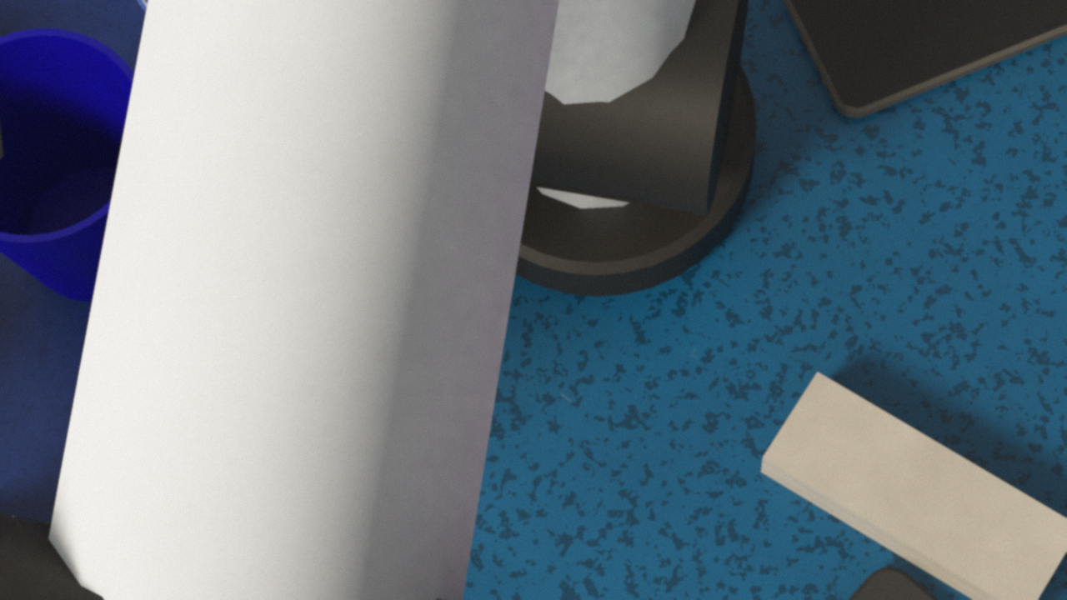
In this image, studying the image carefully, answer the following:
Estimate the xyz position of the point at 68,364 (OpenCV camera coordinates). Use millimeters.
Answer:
(-196, 27, 1059)

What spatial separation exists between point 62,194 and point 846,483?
0.357m

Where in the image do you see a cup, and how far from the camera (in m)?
[59,153], 1.067 m

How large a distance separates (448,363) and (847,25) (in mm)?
666

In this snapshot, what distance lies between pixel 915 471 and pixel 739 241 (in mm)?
129

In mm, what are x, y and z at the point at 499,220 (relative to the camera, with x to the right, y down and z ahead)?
(-6, -15, 458)

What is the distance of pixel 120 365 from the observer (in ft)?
1.449

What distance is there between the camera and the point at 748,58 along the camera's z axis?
1.089m

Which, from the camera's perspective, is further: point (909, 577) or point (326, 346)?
point (909, 577)

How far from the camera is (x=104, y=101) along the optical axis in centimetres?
102.7

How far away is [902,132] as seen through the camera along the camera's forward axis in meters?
1.074

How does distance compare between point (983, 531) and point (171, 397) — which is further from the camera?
point (983, 531)

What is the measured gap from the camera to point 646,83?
3.088 ft

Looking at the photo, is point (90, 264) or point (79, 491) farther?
point (90, 264)

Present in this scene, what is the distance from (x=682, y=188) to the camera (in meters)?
0.963

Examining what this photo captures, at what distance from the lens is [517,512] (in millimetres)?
1029

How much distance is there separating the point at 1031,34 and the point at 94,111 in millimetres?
399

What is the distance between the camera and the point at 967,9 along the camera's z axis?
1.082 metres
